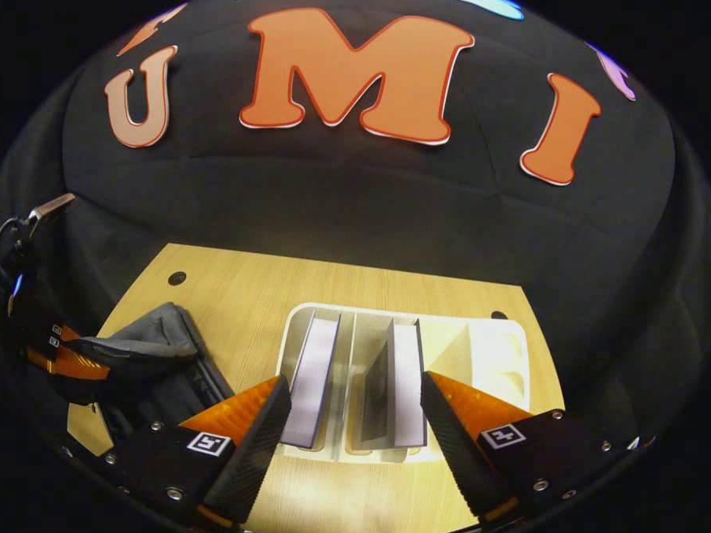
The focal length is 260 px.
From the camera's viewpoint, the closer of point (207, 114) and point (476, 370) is point (476, 370).
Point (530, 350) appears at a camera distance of 0.462 m.
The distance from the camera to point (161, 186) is 0.452 m.
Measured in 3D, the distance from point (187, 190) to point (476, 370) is 0.682 m.
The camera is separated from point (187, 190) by 0.471 m.
